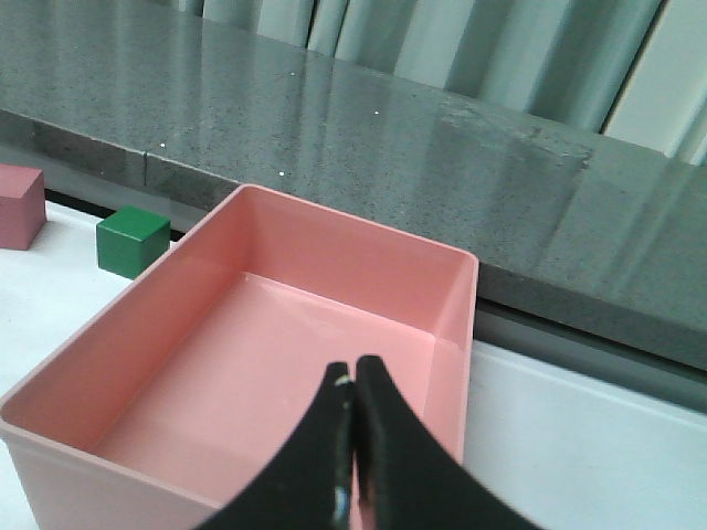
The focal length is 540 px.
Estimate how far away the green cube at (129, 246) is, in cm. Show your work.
Real size ≈ 6.5 cm
Endpoints: (120, 274), (141, 210)
Apparent size = √((141 - 120)² + (274 - 210)²) = 67 px
Depth = focal length · real size / apparent size = 540 · 6.5 / 67 = 52.4 cm
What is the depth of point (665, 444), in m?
0.49
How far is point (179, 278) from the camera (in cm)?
43.2
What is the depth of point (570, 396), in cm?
52.0
